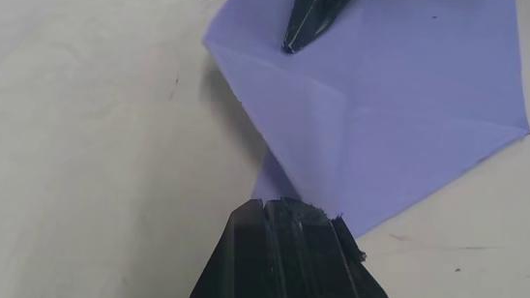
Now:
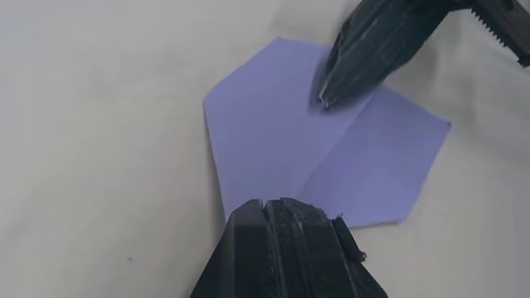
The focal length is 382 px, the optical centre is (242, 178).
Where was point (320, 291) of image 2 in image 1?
on the gripper
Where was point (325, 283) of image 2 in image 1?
on the gripper
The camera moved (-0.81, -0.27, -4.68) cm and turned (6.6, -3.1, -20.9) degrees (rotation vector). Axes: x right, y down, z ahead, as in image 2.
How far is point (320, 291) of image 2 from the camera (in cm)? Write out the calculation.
Match in image 1: it moves with the camera, so can't triangulate
Estimated depth: about 5.9 cm
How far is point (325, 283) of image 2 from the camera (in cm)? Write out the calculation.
Match in image 1: it moves with the camera, so can't triangulate
Estimated depth: about 6.0 cm
